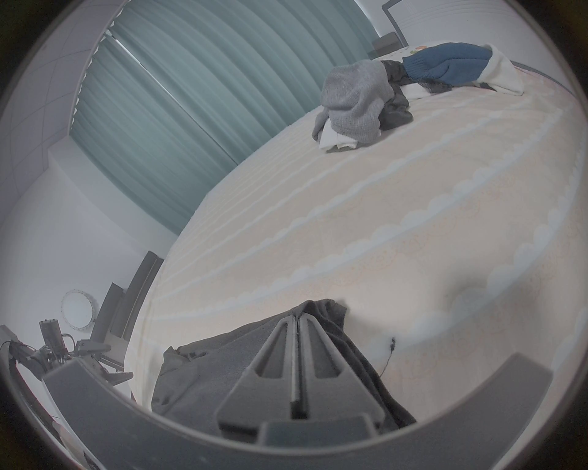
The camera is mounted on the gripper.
(1) how far is pixel (425,266) from pixel (310,132) in real life
A rough figure will do.
Solution: 527 millimeters
(2) How far from the camera would you say pixel (358,276) is? A rough figure will do.
Solution: 117 millimeters
(3) How far does pixel (395,195) lie from the point of view of this shot? A rough figure will do.
Solution: 137 millimeters
(4) Which is nearer in depth, pixel (401,353) or pixel (257,317)?
Solution: Pixel (401,353)
(5) Can you tell how far pixel (310,132) is from the camera? A rough figure will do.
Solution: 470 millimeters
